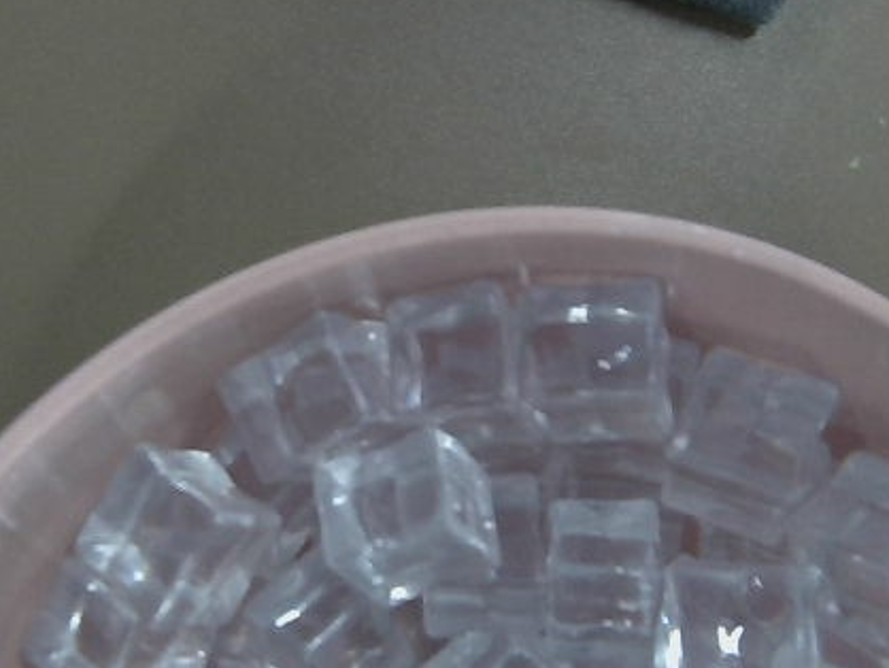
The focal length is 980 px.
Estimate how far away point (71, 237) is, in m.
0.221
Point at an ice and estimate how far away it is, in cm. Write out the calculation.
Position in the image: (403, 503)
Edges: (322, 536), (487, 495)
Apparent size = sqrt((487 - 322)**2 + (536 - 495)**2) = 170 px
Real size ~ 2.9 cm
Depth = focal length * real size / apparent size = 980 * 2.9 / 170 = 16.7 cm
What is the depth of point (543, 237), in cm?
13.5
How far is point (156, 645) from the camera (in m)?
0.170
